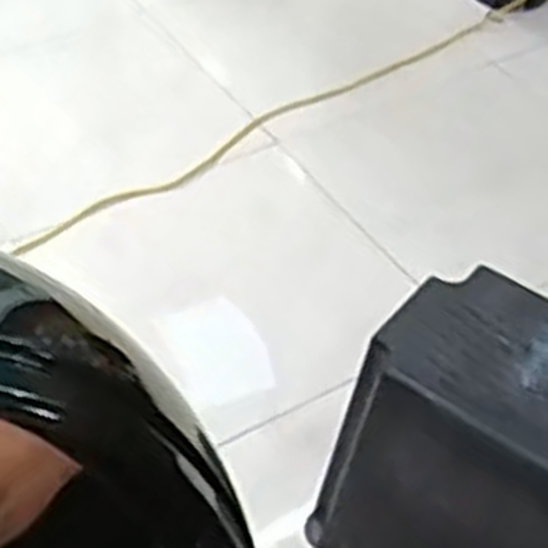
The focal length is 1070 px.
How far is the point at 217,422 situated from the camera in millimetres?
1717

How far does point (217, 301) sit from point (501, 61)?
101.0 centimetres

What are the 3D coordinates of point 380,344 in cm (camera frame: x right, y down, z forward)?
(13.6, 9.0, 137.8)

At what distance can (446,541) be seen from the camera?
1370mm

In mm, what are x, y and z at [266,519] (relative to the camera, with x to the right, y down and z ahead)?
(-11, 388, 1707)

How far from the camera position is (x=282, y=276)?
205.6cm

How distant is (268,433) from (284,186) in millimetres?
624

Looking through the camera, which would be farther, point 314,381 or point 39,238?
point 39,238

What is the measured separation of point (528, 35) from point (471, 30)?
5.75 inches

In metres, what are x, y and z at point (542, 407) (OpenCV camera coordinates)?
(0.320, 0.159, 1.286)

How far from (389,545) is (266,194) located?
35.92 inches

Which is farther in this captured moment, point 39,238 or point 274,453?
point 39,238

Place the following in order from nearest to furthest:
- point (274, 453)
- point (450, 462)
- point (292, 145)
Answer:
point (450, 462)
point (274, 453)
point (292, 145)

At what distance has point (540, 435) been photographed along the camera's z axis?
125.9 cm

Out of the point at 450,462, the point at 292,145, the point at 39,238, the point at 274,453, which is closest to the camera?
the point at 450,462

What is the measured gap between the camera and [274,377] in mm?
1824

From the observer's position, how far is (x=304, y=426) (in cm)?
173.8

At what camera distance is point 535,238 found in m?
2.134

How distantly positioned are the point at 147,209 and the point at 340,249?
0.392 meters

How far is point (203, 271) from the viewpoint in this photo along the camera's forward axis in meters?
2.054

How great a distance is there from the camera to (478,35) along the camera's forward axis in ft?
8.740

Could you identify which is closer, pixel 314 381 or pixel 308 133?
pixel 314 381

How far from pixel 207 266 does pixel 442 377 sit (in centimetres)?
82.7
